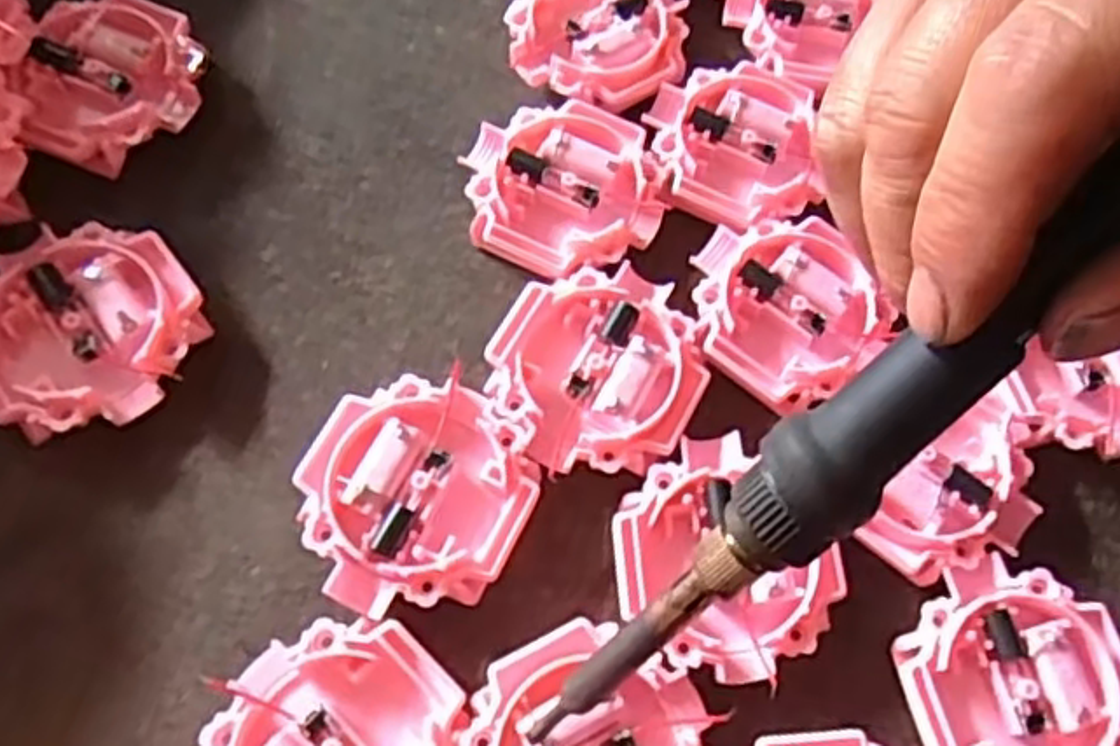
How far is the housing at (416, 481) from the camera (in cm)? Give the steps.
Edge pixels: (292, 483), (540, 483)
Physical span ≈ 5.9 cm
Apparent span = 540 - 292 = 248 px
Focal length ≈ 1020 px
Distance = focal length · physical span / apparent span = 1020 · 5.9 / 248 = 24.3 cm
